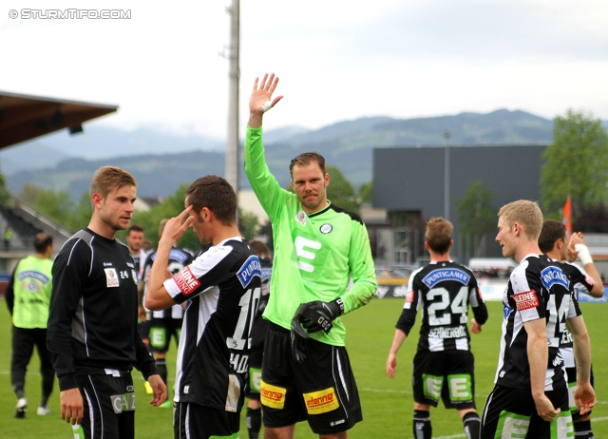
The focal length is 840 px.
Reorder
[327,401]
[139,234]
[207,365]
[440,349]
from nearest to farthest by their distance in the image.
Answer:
[207,365], [327,401], [440,349], [139,234]

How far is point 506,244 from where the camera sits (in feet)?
16.6

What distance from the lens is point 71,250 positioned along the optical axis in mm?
4762

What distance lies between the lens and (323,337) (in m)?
5.53

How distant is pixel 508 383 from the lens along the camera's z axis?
503 cm

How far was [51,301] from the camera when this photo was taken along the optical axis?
470cm

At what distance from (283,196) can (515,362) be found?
6.33ft

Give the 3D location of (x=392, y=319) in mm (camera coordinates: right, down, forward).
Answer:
(2761, 3115, 26078)

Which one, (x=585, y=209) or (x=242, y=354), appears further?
(x=585, y=209)

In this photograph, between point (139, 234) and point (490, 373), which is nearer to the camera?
point (139, 234)

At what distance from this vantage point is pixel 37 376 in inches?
555

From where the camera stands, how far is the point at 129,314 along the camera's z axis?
4.95 metres

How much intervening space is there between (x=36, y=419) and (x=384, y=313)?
19.8 m

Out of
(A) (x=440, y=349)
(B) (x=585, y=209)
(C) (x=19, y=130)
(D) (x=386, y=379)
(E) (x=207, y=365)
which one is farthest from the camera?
(B) (x=585, y=209)

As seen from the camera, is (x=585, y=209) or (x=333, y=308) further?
(x=585, y=209)

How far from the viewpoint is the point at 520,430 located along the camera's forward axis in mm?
5012

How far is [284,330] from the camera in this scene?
18.3 feet

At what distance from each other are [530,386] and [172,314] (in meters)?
6.92

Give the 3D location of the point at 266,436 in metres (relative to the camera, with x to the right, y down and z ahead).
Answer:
(-0.25, 1.46, 5.66)

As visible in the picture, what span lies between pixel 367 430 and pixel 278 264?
4.29 m

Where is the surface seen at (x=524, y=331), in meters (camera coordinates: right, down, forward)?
(1.32, 0.67, 5.02)

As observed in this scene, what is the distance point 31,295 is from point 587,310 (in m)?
23.1

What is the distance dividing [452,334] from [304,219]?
2.64 metres
